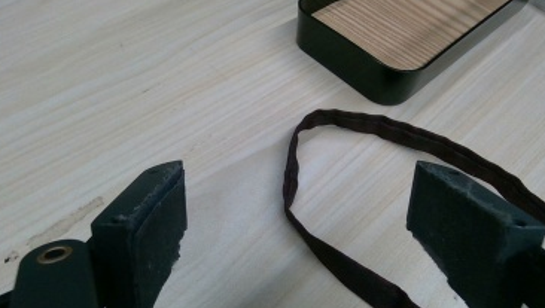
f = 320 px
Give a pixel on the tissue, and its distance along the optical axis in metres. I can't find the tissue in this picture.
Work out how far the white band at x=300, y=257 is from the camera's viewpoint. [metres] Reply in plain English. I can't tell, because I don't see any white band.
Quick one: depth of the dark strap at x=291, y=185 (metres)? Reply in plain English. Maybe 0.176 m.
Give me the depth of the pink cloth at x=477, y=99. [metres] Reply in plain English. I don't see any pink cloth in this image.
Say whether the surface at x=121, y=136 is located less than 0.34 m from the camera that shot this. yes
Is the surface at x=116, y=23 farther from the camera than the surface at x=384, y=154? yes
